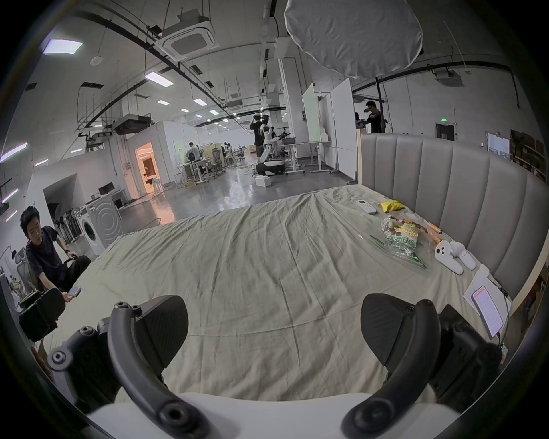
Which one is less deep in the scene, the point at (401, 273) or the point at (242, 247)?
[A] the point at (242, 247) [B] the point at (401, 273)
[B] the point at (401, 273)
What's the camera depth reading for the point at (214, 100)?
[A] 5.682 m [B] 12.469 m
[A] 5.682 m
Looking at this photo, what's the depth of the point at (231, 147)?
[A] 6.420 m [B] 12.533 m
[A] 6.420 m
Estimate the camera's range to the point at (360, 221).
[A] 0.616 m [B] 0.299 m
[A] 0.616 m
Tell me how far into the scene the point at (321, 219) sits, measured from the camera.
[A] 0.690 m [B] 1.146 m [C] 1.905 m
[A] 0.690 m
